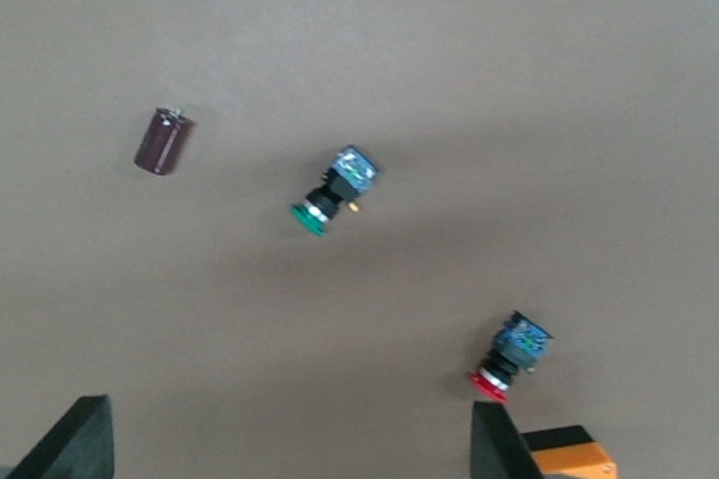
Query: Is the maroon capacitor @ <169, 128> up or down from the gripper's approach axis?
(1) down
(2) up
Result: (2)
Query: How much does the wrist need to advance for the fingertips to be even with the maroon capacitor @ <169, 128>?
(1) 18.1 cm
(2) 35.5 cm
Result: (2)
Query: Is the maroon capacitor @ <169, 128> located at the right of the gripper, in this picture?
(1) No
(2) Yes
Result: (1)
